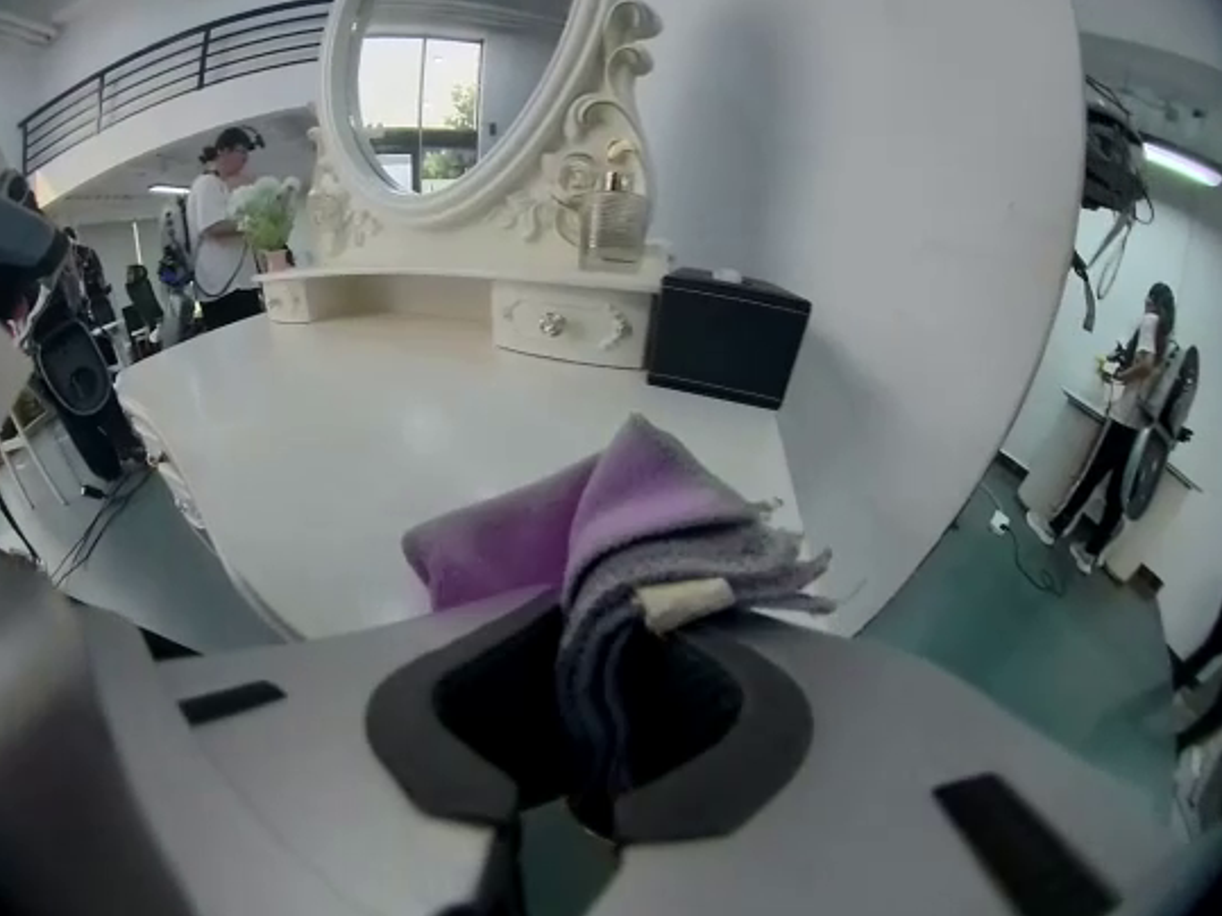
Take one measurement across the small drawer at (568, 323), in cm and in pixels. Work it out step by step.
True size: about 6.8 cm
Edge pixels: (566, 358), (572, 288)
Apparent size = sqrt((572 - 566)^2 + (358 - 288)^2) = 70 px
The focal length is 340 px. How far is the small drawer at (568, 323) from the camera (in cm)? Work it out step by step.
Depth = focal length * true size / apparent size = 340 * 6.8 / 70 = 33.0 cm
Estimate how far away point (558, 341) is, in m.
0.335
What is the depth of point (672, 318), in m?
0.276
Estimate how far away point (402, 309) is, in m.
0.528
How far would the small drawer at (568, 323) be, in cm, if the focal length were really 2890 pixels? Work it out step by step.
Depth = focal length * true size / apparent size = 2890 * 6.8 / 70 = 280.7 cm
